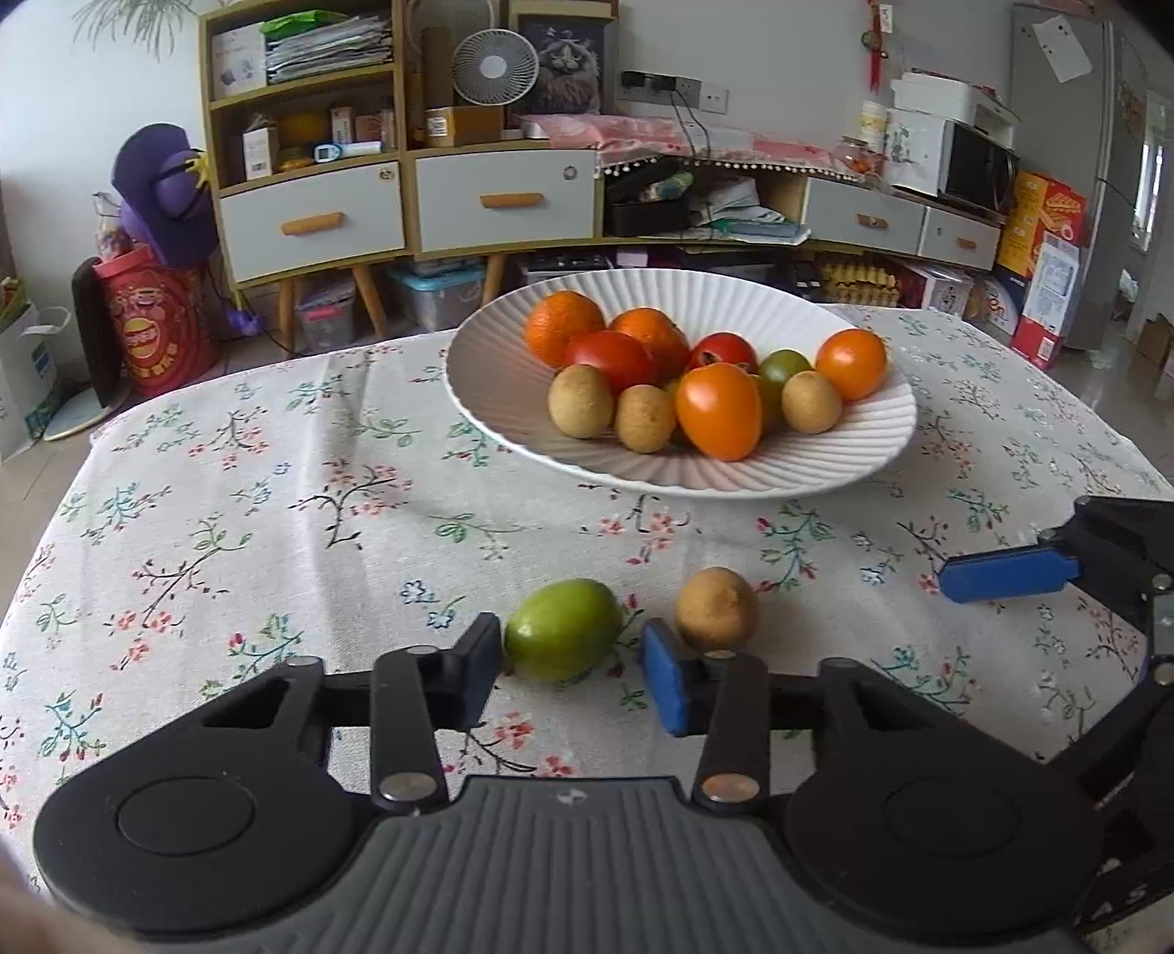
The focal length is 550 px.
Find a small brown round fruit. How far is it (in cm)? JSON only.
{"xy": [715, 607], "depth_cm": 15.3}
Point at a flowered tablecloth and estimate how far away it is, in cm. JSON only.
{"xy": [219, 514], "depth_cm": 20.8}
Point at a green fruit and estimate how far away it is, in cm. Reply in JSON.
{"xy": [560, 627], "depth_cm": 14.4}
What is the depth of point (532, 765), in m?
0.136
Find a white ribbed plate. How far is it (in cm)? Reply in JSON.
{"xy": [499, 396], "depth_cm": 21.9}
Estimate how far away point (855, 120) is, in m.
1.203
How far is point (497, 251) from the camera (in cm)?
103.2
